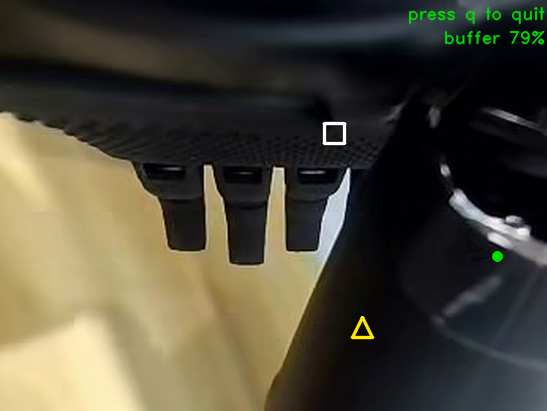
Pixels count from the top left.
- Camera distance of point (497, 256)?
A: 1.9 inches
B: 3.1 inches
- A
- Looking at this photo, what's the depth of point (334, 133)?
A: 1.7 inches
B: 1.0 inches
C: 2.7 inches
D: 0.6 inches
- C
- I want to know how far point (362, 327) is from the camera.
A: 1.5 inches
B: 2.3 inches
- B
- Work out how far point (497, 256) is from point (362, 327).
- 0.7 inches
